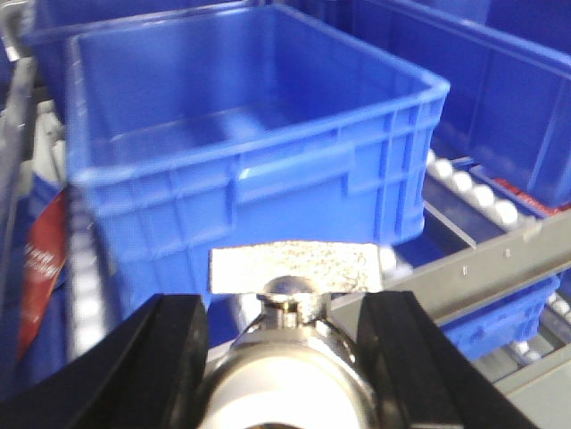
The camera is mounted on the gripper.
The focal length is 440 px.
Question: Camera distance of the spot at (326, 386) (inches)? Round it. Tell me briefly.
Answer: Seen from the camera, the spot at (326, 386) lies at a depth of 4 inches.

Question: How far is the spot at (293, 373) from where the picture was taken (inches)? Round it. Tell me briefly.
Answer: In this image, the depth of the spot at (293, 373) is roughly 4 inches.

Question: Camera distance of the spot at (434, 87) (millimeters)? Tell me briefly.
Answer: The camera sees the spot at (434, 87) at a depth of 378 millimeters.

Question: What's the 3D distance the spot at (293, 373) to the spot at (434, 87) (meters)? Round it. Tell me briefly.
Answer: Measured point to point, the spot at (293, 373) and the spot at (434, 87) are 0.34 meters apart.

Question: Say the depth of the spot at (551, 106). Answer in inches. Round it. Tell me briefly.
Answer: The distance between the lens and the spot at (551, 106) is 19 inches.

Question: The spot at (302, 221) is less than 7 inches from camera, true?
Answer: No.

